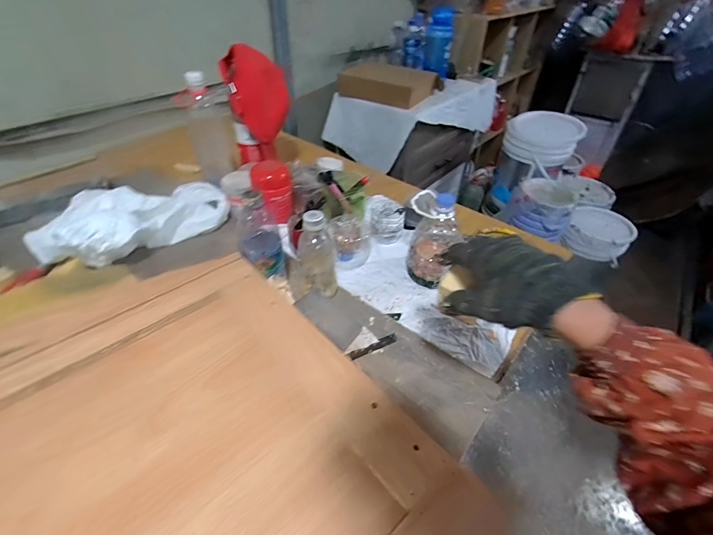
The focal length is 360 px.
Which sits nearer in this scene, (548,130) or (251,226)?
(251,226)

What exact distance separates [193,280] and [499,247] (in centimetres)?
33.9

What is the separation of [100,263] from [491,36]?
2136mm

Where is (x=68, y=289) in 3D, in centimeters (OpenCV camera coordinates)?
(-44.5, 3.3, 55.5)

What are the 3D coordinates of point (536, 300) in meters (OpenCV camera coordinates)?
(0.151, 0.027, 0.301)

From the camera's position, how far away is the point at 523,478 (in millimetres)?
1209

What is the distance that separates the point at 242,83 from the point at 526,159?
126.7 centimetres

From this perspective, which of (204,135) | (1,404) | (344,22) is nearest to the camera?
(1,404)

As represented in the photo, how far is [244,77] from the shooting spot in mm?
757

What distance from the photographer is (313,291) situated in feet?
1.866

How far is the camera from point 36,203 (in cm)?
77.1

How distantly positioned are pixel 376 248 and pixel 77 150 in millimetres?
904

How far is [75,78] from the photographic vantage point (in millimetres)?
955

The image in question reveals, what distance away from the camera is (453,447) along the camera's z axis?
0.454 m

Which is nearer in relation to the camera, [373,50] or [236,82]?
[236,82]

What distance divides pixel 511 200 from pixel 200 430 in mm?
1628

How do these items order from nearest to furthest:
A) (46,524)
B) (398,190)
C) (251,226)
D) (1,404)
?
(46,524)
(1,404)
(251,226)
(398,190)

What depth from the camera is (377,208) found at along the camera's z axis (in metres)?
0.759

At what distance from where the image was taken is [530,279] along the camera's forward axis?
0.308 meters

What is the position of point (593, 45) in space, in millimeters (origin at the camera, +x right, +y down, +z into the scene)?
(1396, -1310, 2113)

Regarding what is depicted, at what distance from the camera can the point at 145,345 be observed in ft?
1.177

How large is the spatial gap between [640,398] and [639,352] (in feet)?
0.112

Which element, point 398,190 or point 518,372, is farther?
point 518,372
